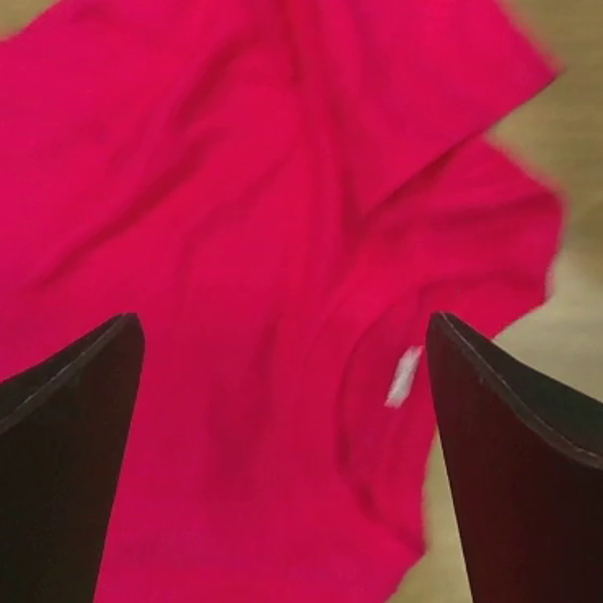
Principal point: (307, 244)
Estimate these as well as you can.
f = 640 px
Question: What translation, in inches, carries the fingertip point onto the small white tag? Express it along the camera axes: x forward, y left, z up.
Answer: (7.2, -2.3, -1.6)

